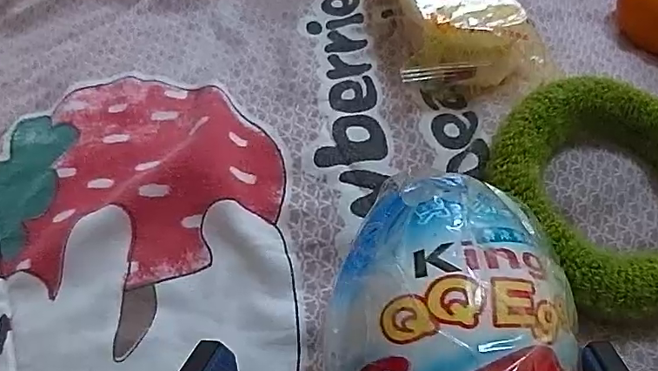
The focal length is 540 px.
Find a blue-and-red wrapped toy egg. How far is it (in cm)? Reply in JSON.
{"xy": [454, 350], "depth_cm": 8.8}
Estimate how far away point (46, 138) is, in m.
0.15
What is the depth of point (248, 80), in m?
0.18
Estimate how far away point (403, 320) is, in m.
0.09
